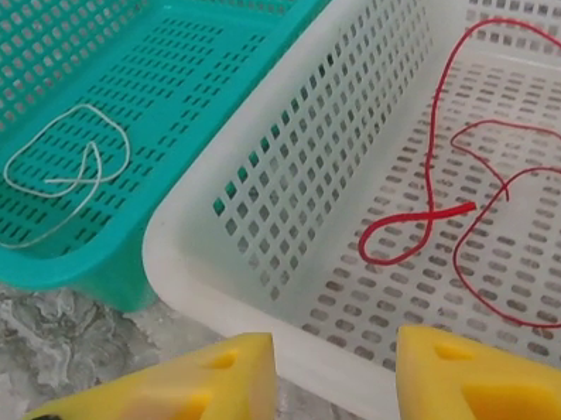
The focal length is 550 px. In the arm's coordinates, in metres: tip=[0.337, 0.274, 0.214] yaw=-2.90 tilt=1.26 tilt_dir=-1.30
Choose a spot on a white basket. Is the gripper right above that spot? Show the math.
White basket: pixel (250, 241)
Going straight down, the gripper lands: below the image
Gap right in the image ≈ -0.054 m
Gap up in the image ≈ 0.124 m
Image right, in the arm's axes = (cos(yaw), sin(yaw)) = (cos(-2.90), sin(-2.90)) = (-0.971, -0.239)
Image up, in the arm's axes = (-sin(yaw), cos(yaw)) = (0.239, -0.971)
Move = gap right × image right + gap up × image up = -0.054 × (-0.971, -0.239) + 0.124 × (0.239, -0.971) = (0.082, -0.107) m
New position = tip + move = (0.337, 0.274) + (0.082, -0.107) = (0.419, 0.167) m
Distance to move = √(0.082² + (-0.107)²) = 0.135 m
Lined up (within 0.02 m)? 0.135 ≥ 0.02, so no
